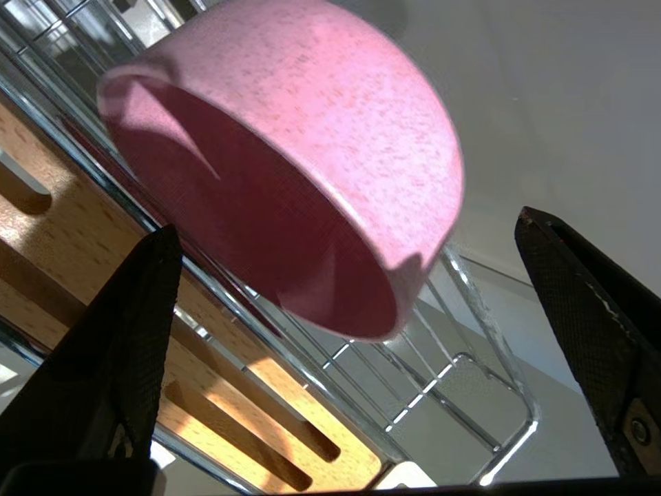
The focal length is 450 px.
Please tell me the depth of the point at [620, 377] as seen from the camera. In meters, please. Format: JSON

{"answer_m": 0.079}

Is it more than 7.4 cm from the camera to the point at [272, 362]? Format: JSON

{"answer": true}

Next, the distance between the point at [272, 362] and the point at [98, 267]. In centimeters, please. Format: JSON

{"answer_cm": 6.7}

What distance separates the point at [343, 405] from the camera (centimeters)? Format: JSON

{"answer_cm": 18.3}

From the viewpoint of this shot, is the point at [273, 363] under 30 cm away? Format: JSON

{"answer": true}

